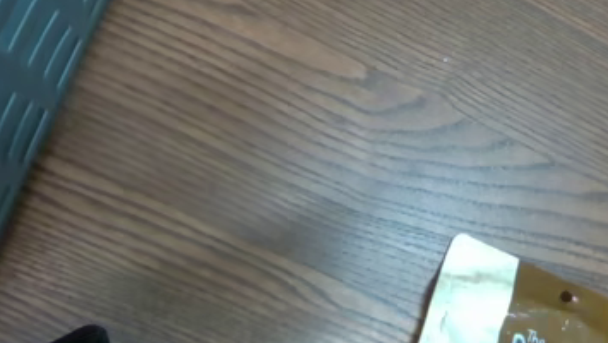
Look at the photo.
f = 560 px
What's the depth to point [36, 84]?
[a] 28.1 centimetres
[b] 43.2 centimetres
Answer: a
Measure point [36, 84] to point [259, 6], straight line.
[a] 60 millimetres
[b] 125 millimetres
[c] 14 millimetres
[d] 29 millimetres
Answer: b
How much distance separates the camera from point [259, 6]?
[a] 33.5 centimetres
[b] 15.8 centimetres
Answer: a
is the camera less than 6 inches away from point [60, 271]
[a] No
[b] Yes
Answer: a
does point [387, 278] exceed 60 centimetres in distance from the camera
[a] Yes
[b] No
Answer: b
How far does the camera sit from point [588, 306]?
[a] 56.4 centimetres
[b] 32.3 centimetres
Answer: b
